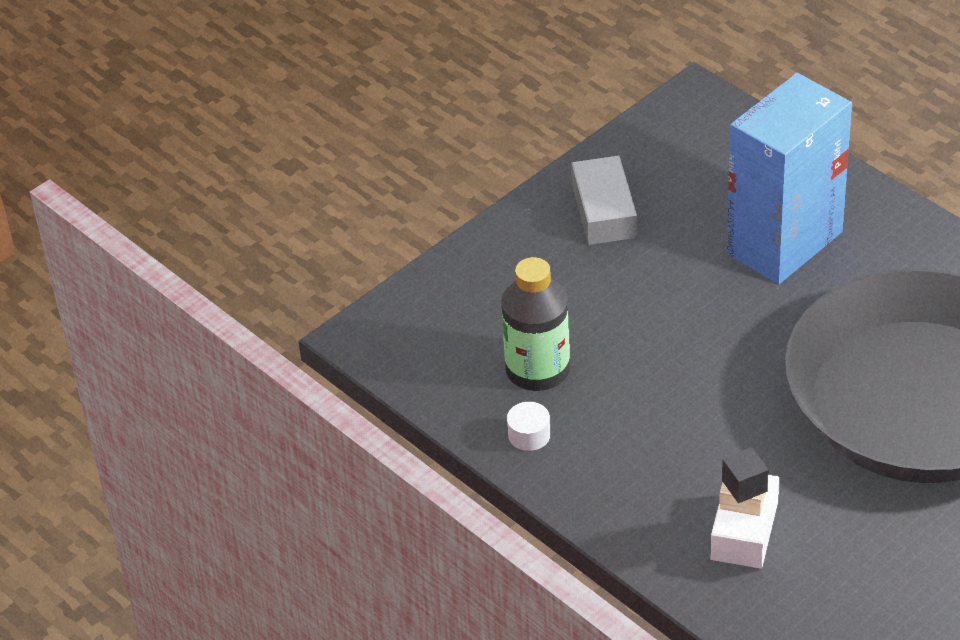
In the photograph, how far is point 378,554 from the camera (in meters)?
1.841

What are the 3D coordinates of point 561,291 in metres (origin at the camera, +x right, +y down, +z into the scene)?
(0.071, -0.025, 2.195)

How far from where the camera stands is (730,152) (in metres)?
2.258

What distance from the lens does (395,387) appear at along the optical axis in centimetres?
225.3

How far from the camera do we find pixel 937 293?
2261mm

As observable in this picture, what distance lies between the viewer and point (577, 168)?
2.397 metres

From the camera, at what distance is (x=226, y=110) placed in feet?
13.015

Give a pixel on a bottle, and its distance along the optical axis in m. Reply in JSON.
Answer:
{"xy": [535, 328], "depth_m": 2.184}

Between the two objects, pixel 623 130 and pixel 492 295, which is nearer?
pixel 492 295

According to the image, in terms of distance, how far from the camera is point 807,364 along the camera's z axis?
2221 mm

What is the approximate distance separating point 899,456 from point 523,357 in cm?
33.9

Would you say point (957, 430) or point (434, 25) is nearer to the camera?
point (957, 430)

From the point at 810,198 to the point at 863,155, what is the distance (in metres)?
1.571

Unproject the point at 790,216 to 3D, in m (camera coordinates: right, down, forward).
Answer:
(0.281, -0.094, 2.268)

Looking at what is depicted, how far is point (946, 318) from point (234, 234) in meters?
1.702

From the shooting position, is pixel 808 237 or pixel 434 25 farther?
pixel 434 25

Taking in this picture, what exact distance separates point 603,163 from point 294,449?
654 mm

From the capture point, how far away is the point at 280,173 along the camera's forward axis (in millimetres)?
3857
